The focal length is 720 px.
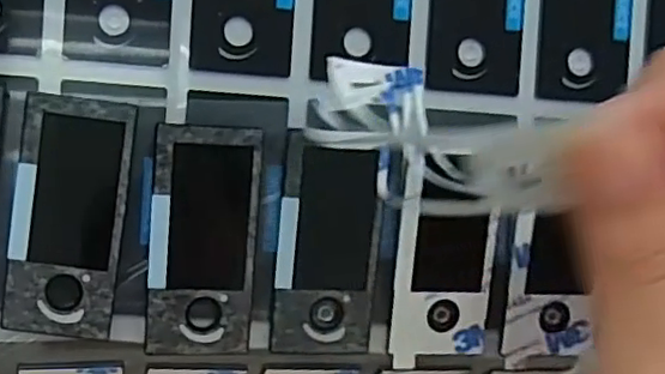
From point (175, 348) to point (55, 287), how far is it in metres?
0.035

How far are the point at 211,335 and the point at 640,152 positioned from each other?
0.104 m

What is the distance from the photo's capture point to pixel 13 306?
16.7cm

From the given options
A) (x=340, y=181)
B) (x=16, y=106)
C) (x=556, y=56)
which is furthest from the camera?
(x=556, y=56)

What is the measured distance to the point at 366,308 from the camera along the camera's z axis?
0.198m

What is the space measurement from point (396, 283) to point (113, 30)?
0.330ft

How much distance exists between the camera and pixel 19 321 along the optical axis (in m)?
0.167

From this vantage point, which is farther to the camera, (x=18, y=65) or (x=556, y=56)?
(x=556, y=56)

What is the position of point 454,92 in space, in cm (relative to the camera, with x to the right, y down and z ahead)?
(3.2, -2.6, 21.0)

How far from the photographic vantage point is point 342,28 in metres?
0.200

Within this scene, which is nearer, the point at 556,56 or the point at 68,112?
the point at 68,112

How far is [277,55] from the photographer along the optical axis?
0.193m

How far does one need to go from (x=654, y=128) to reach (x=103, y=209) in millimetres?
119

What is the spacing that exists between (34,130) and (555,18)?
0.147m

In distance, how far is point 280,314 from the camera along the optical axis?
19.0 centimetres

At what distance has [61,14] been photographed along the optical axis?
17.5 centimetres

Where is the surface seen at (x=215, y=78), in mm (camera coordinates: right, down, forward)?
(-31, -29, 188)

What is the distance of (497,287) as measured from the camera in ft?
0.686

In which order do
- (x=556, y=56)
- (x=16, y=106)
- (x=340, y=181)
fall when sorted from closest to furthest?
(x=16, y=106) → (x=340, y=181) → (x=556, y=56)

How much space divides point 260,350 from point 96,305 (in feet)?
0.150

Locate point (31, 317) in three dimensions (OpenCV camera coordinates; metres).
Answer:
(-0.075, 0.033, 0.168)

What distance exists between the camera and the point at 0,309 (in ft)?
0.545
